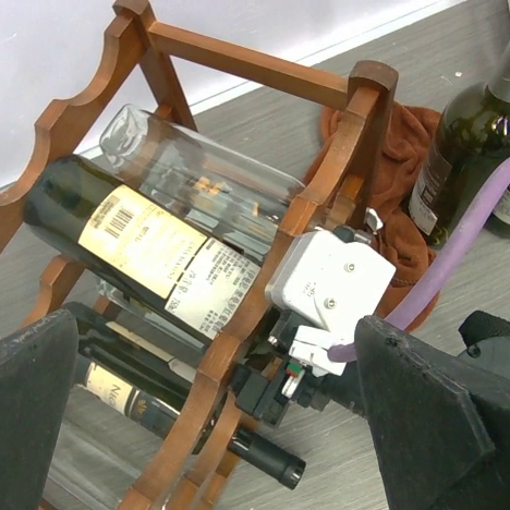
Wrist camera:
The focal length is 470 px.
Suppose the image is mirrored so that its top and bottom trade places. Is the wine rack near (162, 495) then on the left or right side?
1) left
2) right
1
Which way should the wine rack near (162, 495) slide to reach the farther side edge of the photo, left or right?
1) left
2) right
2
